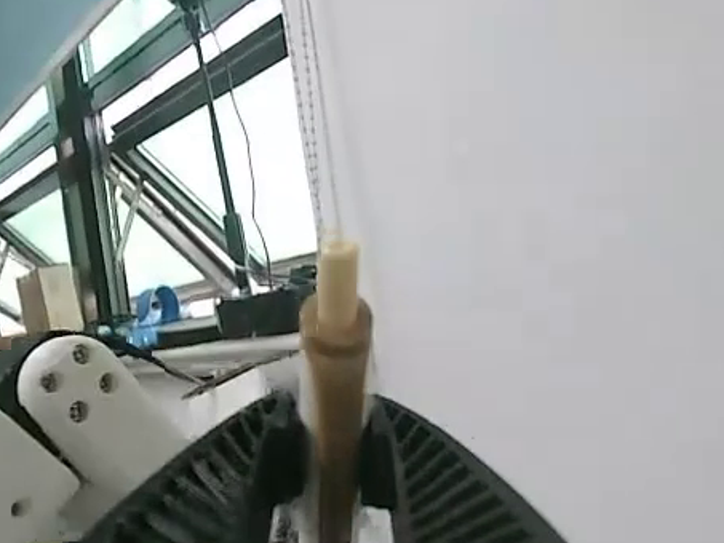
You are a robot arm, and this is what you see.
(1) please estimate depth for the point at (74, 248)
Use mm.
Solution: 1556mm
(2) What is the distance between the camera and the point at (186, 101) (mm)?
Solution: 1279mm
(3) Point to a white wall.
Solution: (625, 197)
